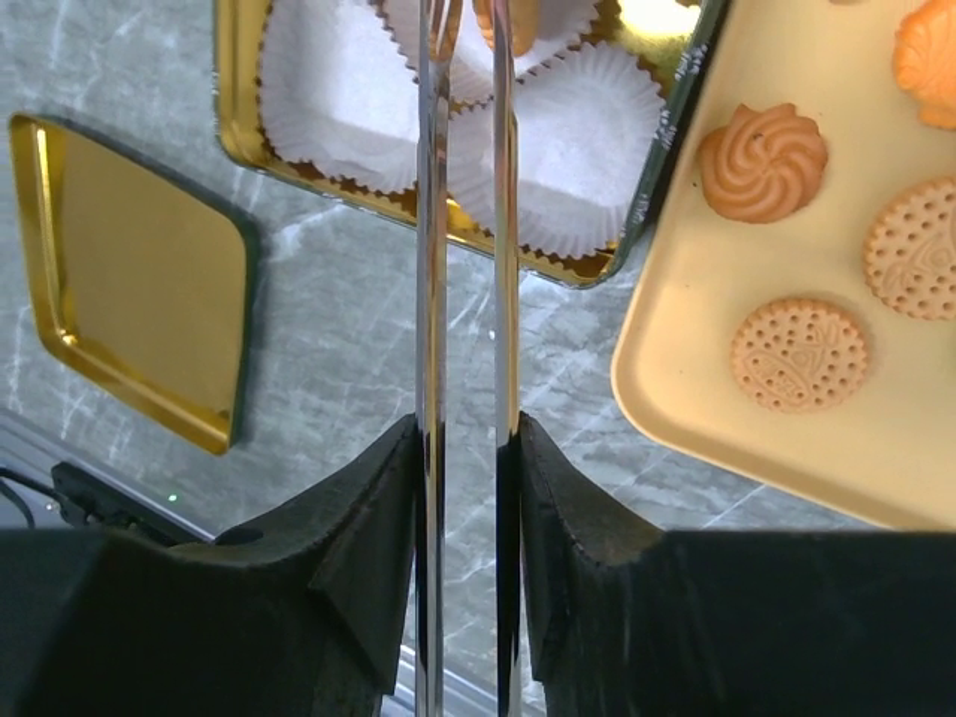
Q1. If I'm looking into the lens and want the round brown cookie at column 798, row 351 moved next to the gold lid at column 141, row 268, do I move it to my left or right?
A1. right

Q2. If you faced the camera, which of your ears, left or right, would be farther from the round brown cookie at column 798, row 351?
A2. right

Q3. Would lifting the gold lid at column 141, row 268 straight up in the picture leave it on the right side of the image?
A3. no

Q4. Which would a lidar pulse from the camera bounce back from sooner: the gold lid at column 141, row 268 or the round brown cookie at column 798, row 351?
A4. the round brown cookie

